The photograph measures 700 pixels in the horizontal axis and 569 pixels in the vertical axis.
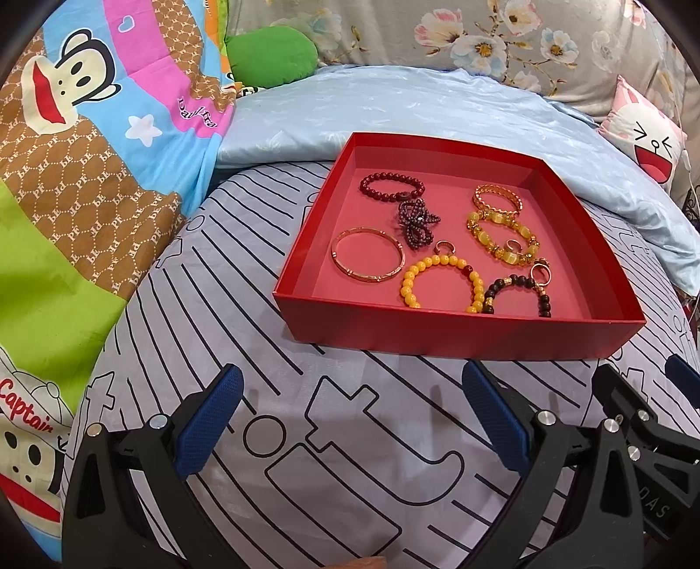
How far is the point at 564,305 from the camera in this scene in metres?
0.166

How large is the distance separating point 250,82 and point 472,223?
81.2 centimetres

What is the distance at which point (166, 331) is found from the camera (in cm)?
17.2

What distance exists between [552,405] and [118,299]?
0.379 metres

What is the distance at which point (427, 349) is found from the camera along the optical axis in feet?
0.481

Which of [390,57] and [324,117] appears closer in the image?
[324,117]

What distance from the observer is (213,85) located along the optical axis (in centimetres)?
40.7

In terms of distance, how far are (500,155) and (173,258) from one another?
0.376 metres

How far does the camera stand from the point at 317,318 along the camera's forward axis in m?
0.138

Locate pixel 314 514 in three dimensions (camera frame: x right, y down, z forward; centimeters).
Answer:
(-1.8, 11.7, 10.0)

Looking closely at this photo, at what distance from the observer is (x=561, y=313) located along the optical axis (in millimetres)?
162

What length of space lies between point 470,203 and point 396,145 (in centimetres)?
10.8

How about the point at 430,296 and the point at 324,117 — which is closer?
the point at 430,296

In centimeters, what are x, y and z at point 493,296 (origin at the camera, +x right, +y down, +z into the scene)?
(10.1, 0.9, 17.2)

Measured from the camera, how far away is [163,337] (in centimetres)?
16.9

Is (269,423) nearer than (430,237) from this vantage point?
Yes

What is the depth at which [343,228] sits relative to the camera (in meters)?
0.234

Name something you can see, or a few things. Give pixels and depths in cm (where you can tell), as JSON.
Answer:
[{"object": "monkey-print blanket", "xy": [88, 153]}, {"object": "yellow bead bracelet", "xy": [442, 285]}, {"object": "red tray", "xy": [455, 335], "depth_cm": 12.9}, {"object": "black bead bracelet", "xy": [519, 293]}, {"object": "gold chain bracelet", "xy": [497, 199]}, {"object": "purple beaded bow", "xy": [416, 223], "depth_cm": 21.5}]
